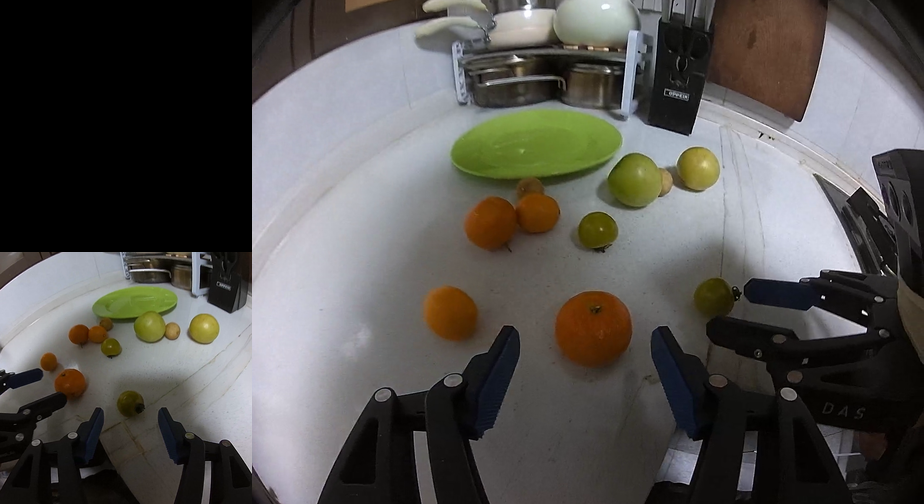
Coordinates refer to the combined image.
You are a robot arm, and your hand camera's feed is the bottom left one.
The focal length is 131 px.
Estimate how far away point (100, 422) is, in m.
0.100
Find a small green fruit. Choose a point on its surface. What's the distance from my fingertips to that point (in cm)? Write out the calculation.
Where the fingertips would meet: pixel (132, 410), depth ≈ 12.9 cm
Small green fruit: pixel (130, 403), depth ≈ 12.8 cm
Ahead = object depth - fingertip depth = 12.8 - 12.9 = -0.1 cm
Right of the fingertips ≈ -0.2 cm
Down from the fingertips ≈ -0.8 cm
Straight-line distance = √(ahead² + right² + down²) = √((-0.1)² + (-0.2)² + (-0.8)²) = 0.8 cm
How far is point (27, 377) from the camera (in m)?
0.136
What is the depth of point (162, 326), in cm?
18.2
